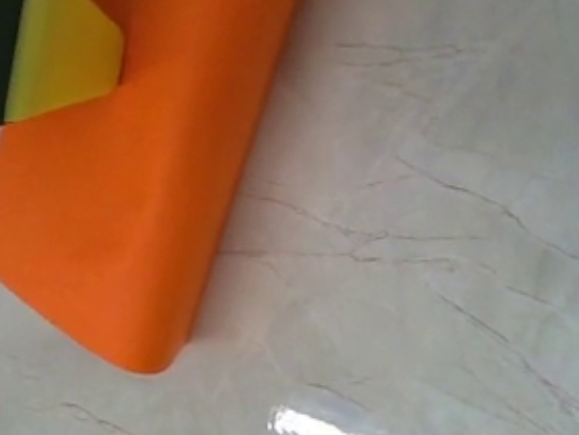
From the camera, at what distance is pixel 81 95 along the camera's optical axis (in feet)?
0.598

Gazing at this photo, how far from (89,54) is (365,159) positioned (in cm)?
7.0

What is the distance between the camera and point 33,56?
0.164 meters

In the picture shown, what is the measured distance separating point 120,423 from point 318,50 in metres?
0.129

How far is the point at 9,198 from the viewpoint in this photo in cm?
21.6

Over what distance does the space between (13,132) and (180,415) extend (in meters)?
0.095

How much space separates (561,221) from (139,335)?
0.101 meters

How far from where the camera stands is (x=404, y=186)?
19.4 cm

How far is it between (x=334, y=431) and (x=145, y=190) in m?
0.077

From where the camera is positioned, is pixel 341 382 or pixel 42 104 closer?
pixel 42 104

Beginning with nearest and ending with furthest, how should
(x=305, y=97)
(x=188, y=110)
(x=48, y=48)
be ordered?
(x=48, y=48), (x=188, y=110), (x=305, y=97)

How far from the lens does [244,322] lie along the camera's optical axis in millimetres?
221

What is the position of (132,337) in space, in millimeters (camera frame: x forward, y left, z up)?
(202, 40, -30)

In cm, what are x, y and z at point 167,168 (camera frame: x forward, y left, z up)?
(19.1, 2.9, 1.2)

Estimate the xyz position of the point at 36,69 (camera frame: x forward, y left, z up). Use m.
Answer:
(0.165, 0.053, 0.031)

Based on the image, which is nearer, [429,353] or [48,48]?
[48,48]

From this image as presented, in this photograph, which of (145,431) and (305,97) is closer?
(305,97)

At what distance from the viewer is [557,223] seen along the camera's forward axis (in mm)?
176

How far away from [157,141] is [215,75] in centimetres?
2.1

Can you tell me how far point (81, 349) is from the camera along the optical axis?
10.17 inches

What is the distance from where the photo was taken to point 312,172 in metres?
0.208

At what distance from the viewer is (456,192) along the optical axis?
0.187m

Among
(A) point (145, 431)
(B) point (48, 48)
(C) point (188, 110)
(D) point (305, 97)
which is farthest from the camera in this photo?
(A) point (145, 431)
